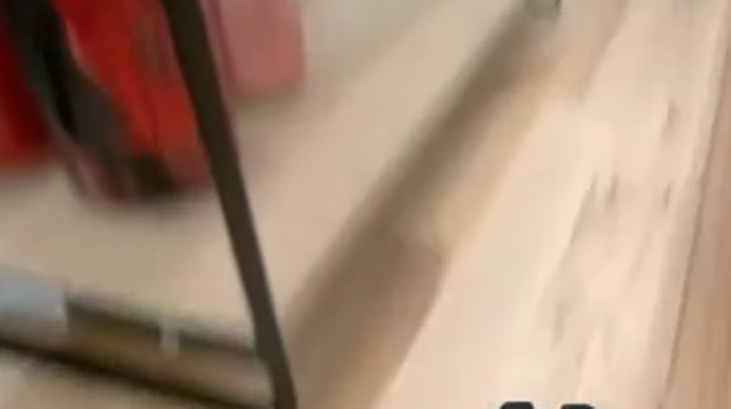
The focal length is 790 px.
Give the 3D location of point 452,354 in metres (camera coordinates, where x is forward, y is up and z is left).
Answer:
(0.301, -0.058, -0.034)

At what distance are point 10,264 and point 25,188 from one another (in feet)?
0.159

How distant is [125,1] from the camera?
26.4 centimetres

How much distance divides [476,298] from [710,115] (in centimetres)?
20.5

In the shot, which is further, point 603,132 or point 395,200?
point 603,132

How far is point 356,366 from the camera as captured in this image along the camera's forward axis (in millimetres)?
301

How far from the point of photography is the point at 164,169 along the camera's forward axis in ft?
0.980

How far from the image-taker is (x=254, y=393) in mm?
293

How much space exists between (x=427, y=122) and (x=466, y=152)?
0.062 m

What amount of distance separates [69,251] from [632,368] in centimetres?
21.0

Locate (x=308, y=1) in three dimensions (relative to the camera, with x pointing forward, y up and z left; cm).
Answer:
(47.1, 11.3, 3.0)

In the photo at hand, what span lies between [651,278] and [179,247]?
19.3cm

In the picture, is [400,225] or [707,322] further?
[400,225]

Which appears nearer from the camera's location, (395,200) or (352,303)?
(352,303)

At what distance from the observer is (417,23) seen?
0.441m

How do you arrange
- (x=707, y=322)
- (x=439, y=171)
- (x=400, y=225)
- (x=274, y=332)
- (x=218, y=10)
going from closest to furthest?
(x=274, y=332) → (x=707, y=322) → (x=218, y=10) → (x=400, y=225) → (x=439, y=171)

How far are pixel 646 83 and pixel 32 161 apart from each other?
33.2 centimetres

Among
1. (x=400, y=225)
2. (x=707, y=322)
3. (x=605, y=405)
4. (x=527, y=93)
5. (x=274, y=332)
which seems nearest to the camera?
(x=274, y=332)

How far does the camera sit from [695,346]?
29.2 centimetres

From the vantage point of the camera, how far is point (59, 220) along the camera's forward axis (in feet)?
1.027

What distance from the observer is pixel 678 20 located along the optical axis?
539 millimetres

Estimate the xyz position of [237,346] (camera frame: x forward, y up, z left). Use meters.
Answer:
(0.259, -0.046, 0.041)

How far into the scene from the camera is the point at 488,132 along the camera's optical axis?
434 millimetres
